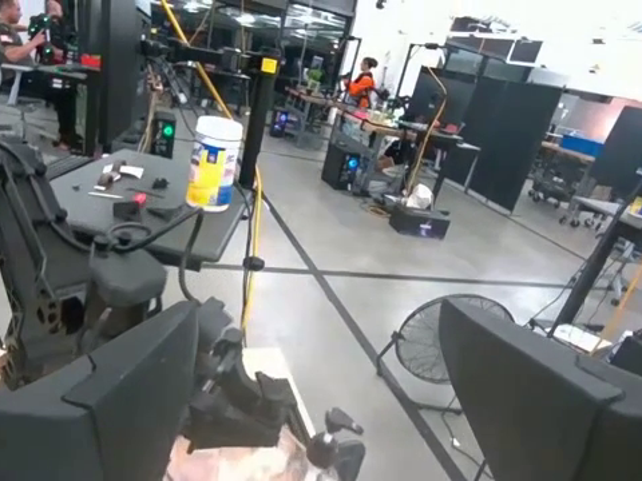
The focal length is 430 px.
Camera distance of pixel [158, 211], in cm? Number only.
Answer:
93.9
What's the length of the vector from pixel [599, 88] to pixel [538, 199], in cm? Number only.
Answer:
230.0
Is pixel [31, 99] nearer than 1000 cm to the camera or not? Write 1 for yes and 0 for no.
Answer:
1
